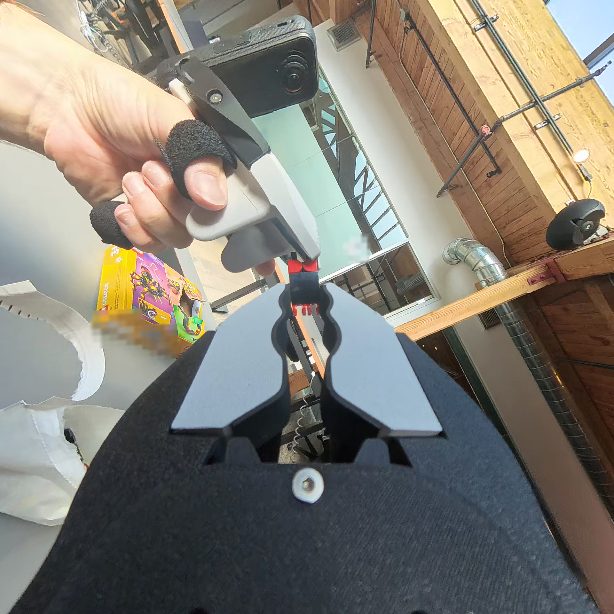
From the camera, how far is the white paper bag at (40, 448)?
The camera is 0.165 m from the white paper bag at (40, 448).
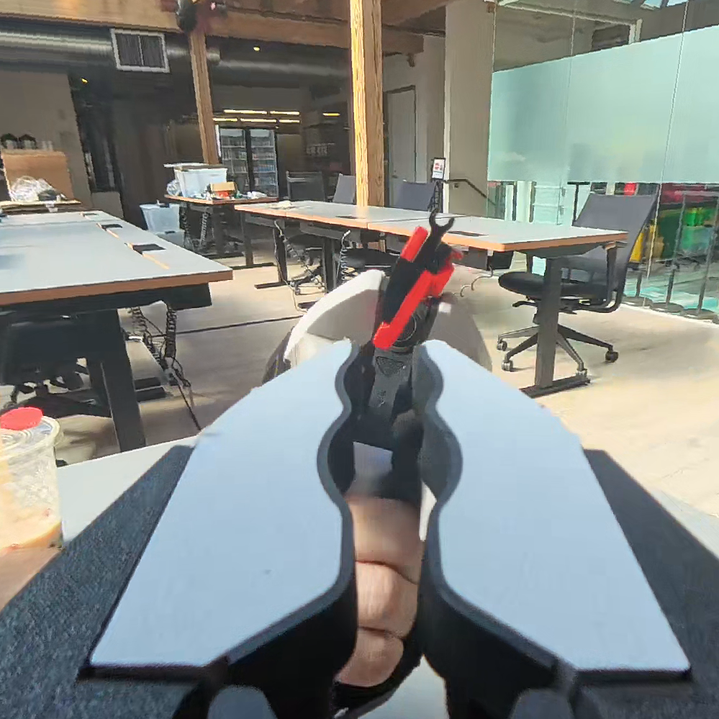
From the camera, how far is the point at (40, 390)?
The camera is 2.457 m from the point at (40, 390).
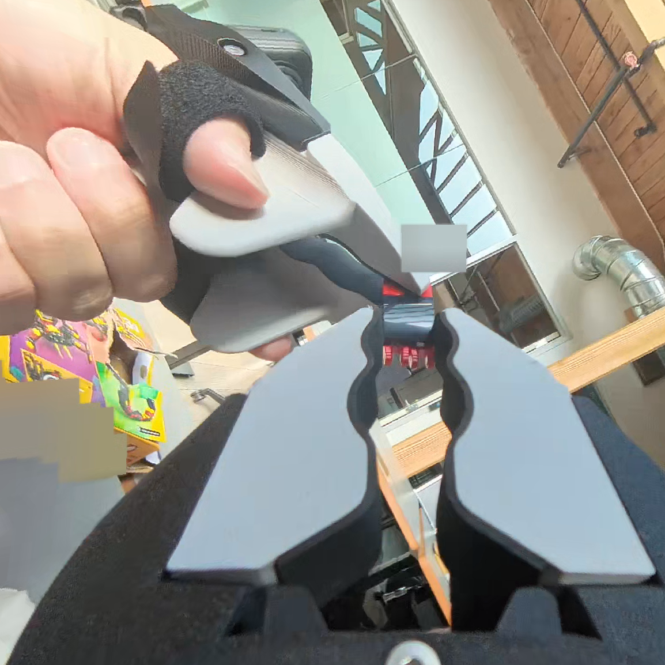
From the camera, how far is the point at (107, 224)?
The camera is 0.146 m from the point at (107, 224).
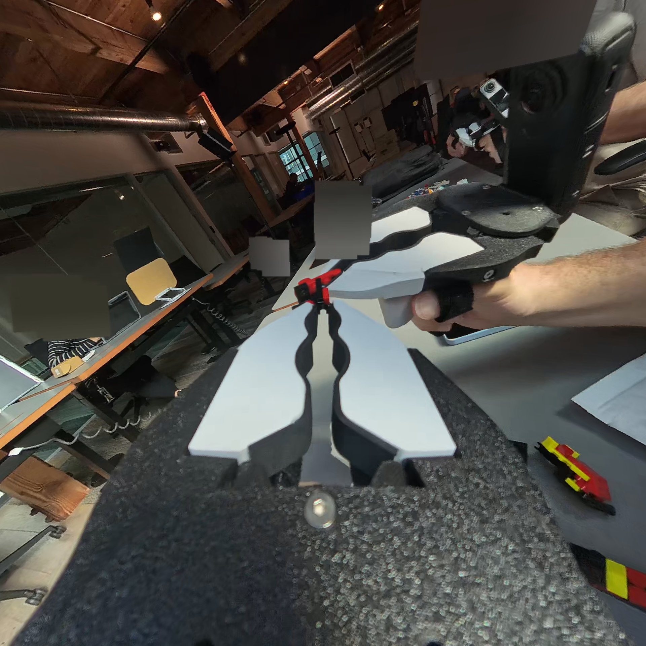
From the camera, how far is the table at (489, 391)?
The camera is 0.292 m from the table at (489, 391).
